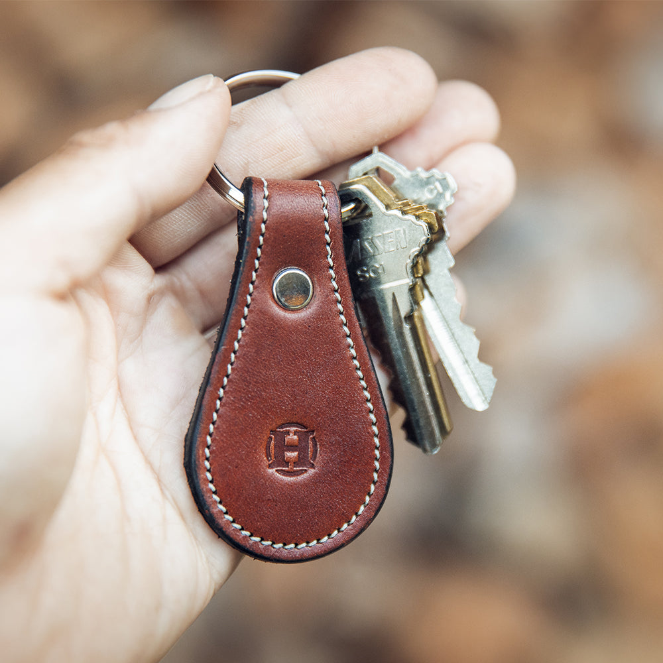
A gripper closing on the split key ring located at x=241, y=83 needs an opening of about 31 millimetres.
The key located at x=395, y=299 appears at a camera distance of 192 millimetres.
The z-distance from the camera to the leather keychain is 182 millimetres.
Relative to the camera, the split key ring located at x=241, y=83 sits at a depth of 201 millimetres.
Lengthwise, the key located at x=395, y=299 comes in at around 59 millimetres.
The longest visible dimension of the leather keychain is 94 millimetres.
